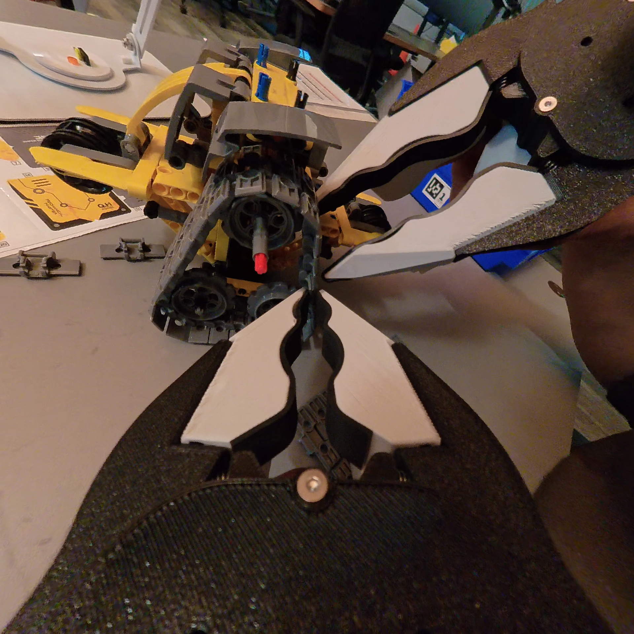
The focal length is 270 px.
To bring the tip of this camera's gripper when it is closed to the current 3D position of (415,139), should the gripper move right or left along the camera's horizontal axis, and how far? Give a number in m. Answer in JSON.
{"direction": "right", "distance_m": 0.047}

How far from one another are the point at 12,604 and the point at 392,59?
3276 millimetres

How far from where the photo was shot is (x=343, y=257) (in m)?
0.137

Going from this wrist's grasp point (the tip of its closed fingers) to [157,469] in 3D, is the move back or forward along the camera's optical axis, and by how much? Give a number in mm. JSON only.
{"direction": "back", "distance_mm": 94}

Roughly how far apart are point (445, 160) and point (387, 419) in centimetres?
14.7

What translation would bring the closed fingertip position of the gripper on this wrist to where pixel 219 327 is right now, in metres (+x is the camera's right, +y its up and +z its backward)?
(-0.063, -0.021, -0.020)

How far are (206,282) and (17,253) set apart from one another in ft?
0.420

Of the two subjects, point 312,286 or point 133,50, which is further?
point 133,50

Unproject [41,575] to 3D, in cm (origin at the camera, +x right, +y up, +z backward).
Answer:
(-10.4, -9.8, -10.0)

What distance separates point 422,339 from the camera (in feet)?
0.821

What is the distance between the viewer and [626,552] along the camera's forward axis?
161 millimetres

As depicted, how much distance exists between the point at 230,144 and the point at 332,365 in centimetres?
9.4

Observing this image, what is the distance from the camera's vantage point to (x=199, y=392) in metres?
0.076

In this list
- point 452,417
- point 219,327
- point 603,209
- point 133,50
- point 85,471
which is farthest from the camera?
point 133,50

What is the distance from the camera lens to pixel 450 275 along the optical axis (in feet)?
1.092

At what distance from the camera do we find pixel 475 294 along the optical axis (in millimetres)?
329

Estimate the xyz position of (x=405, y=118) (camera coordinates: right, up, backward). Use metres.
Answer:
(0.043, 0.096, -0.128)

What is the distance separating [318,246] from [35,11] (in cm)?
49.6

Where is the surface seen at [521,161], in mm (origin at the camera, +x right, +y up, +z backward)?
(96, 73, -125)

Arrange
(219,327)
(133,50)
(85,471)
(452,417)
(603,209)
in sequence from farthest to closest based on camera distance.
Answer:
(133,50), (219,327), (85,471), (603,209), (452,417)

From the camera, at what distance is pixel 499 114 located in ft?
0.410

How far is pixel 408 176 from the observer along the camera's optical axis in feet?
0.515

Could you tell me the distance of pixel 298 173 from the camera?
11.4cm

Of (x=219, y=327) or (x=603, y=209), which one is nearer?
(x=603, y=209)

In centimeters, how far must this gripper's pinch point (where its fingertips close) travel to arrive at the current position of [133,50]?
39.0

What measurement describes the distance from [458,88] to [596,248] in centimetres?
16.6

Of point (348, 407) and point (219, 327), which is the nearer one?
point (348, 407)
